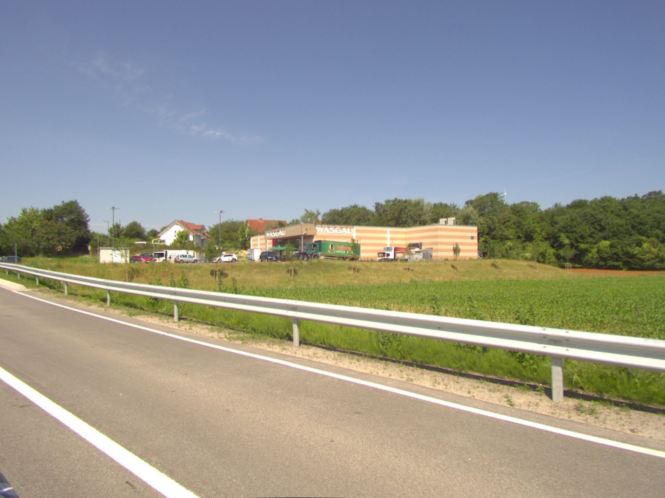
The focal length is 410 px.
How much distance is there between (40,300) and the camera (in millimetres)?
12837

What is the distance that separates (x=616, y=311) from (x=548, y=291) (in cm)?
1837

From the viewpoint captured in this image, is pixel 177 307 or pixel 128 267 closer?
pixel 177 307

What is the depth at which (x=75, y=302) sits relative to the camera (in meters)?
13.0

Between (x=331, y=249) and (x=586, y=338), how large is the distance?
50.1 metres

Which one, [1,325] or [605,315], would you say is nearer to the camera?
[1,325]

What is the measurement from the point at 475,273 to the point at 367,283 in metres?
22.7

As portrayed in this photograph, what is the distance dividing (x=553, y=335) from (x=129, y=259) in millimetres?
45760

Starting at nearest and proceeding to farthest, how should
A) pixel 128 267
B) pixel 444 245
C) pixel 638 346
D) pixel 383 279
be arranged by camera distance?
pixel 638 346
pixel 128 267
pixel 383 279
pixel 444 245

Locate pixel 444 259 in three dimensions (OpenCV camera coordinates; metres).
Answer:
(20.65, 1.89, 78.76)

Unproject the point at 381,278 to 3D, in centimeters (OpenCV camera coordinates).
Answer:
(697, 411, 6074)

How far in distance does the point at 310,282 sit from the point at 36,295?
40.3 metres

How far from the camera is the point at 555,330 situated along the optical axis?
19.4 m

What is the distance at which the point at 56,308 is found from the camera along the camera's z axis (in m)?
11.1

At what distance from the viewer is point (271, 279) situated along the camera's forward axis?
52570 millimetres

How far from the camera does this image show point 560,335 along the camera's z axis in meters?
18.6

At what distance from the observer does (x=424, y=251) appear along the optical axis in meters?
78.4

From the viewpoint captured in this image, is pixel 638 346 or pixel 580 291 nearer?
pixel 638 346

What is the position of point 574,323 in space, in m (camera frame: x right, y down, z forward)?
(11.46, 3.48, 20.76)

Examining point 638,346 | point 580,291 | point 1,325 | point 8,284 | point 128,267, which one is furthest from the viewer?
point 128,267

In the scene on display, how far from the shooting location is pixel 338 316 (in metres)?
26.6

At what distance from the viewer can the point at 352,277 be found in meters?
58.4

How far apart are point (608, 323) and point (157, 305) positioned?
68.9 feet
